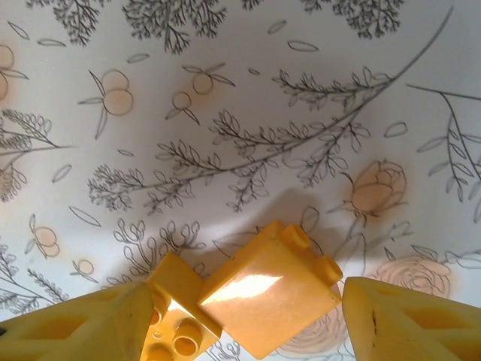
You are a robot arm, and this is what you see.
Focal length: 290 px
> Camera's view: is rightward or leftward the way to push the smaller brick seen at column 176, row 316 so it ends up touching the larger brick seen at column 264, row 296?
Rightward.
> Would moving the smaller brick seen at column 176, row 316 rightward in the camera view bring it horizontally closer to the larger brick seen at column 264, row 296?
Yes.
